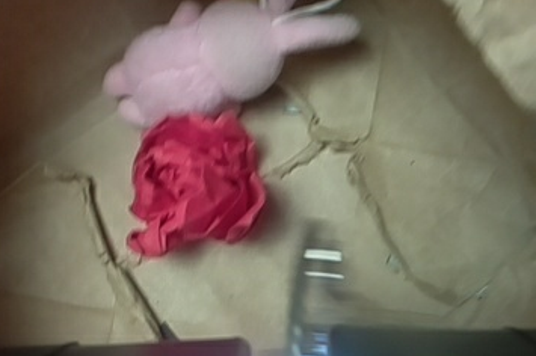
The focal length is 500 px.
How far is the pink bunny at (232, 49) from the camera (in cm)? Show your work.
Physical size ≈ 3.8 cm
Endpoints: (210, 5), (255, 96)
Size in the image = √((255 - 210)² + (96 - 5)²) = 102 px
Depth = focal length × physical size / size in the image = 500 × 3.8 / 102 = 18.6 cm
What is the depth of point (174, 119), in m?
0.190
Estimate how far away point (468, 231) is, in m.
0.203
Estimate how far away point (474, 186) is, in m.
0.205
